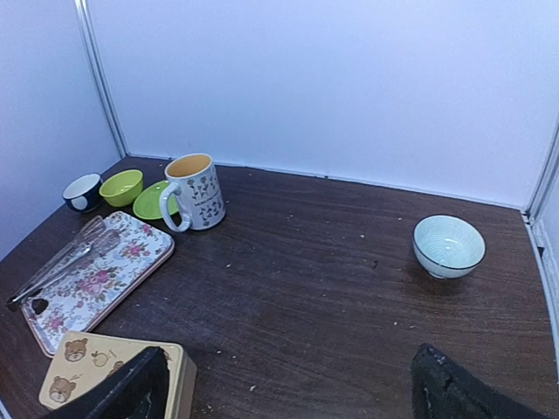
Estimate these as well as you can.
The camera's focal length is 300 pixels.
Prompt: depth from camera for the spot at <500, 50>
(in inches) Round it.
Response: 15 inches

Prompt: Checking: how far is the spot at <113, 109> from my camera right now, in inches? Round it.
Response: 33 inches

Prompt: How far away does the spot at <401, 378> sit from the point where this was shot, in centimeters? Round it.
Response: 29 centimeters

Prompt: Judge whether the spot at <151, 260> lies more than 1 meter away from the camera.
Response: no

